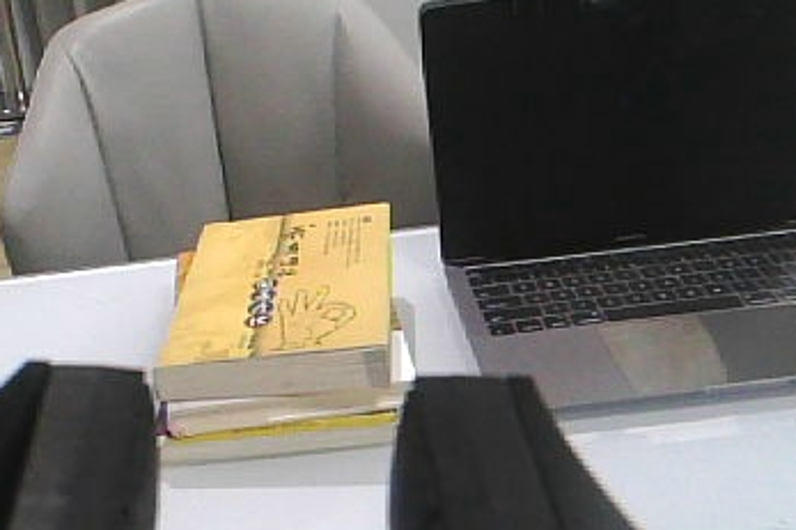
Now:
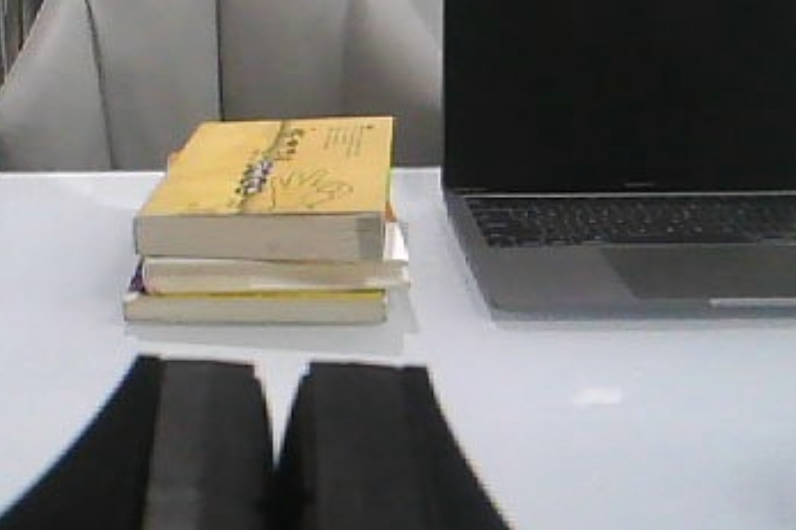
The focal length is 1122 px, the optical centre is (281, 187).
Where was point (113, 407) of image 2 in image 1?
on the gripper
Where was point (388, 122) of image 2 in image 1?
[385, 212]
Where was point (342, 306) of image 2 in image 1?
[358, 430]
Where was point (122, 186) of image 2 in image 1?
[136, 283]
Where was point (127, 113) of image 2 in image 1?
[131, 179]
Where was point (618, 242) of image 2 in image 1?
[614, 316]
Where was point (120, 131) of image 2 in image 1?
[127, 198]
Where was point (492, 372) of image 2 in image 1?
hidden
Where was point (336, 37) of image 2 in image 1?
[324, 79]
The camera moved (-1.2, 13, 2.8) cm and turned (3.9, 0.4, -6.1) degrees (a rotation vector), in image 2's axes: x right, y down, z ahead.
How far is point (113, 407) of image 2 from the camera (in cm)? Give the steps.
In image 1: it moves with the camera, so can't triangulate
Estimated depth ≈ 10.5 cm
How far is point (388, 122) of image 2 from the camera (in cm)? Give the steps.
In image 1: (385, 212)
Lens distortion: small
Corrected for the turn = (385, 212) rotated by (-3.9, -0.4, 6.1) degrees = (370, 299)
Disparity in y = 299 - 122 = 177 px
Pixels from centre = 299 - 187 = 112 px
Depth = (focal length × move down - pixels from centre × move ahead) / disparity = (1122 × 13 - 112 × 2.8) / 177 = (14586 - 313.6) / 177 = 14272.4 / 177 = 80.6 cm
